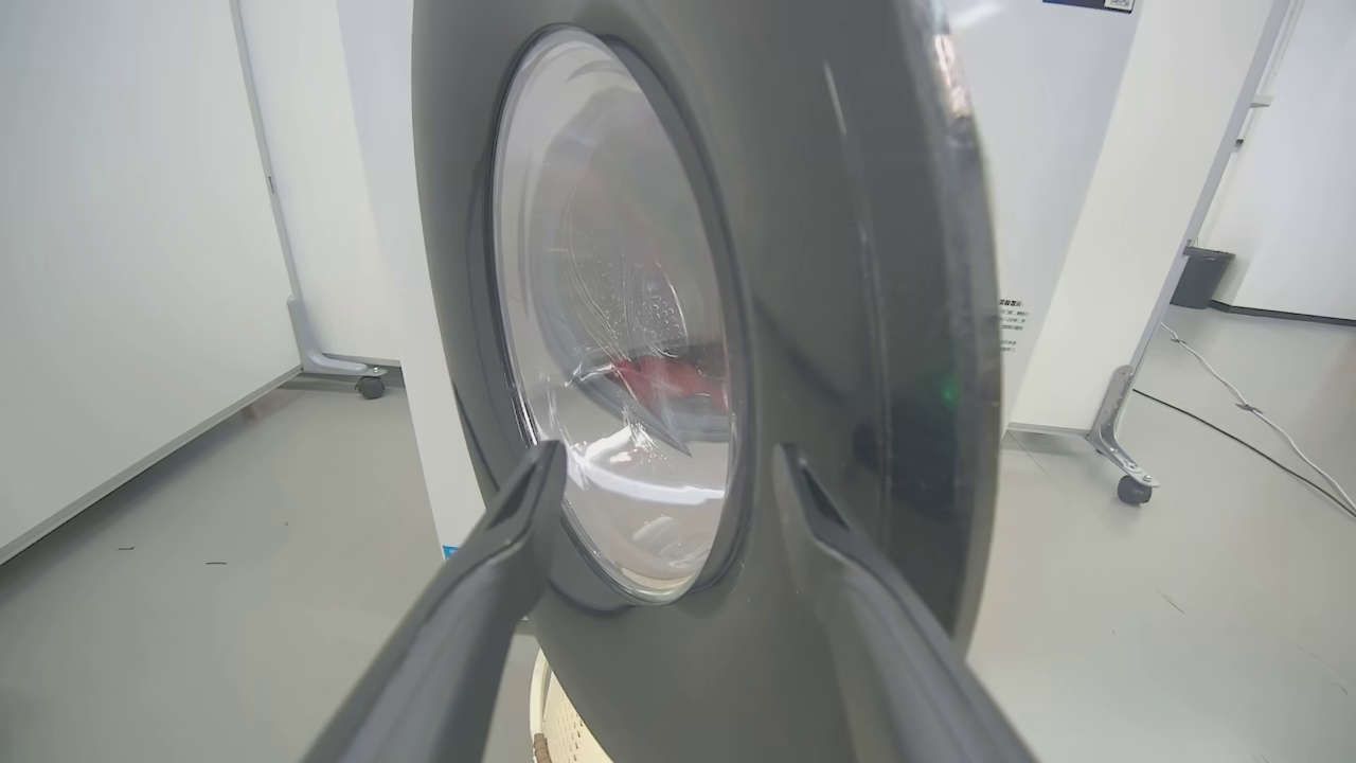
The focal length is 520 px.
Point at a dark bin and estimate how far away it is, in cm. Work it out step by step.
Pixel: (1208, 263)
Edge pixels: (1194, 307), (1210, 250)
Size in the image = √((1210 − 1194)² + (307 − 250)²) = 59 px
True size ≈ 30.2 cm
Depth = focal length × true size / size in the image = 520 × 30.2 / 59 = 266.2 cm
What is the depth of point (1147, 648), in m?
0.70
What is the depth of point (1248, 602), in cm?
79.1
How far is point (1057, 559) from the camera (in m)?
0.87
